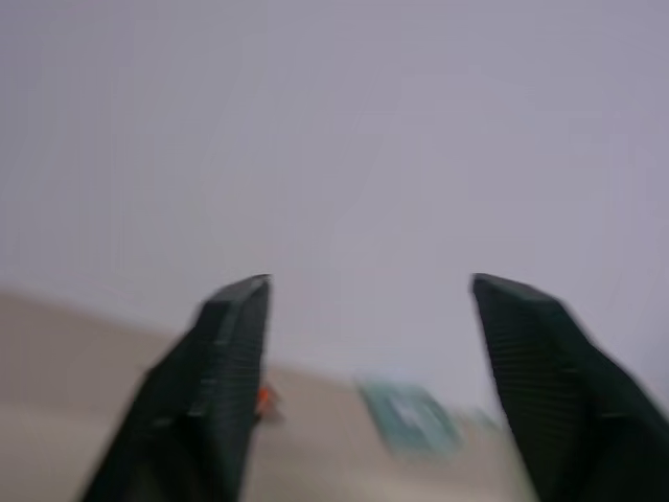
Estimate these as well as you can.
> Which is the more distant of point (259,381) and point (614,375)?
Looking at point (259,381) and point (614,375), the one further back is point (259,381).
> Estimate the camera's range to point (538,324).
Measured from the camera, point (538,324) is 0.073 m away.
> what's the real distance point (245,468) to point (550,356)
In the real scene, point (245,468) and point (550,356) are separated by 0.062 m, point to point.
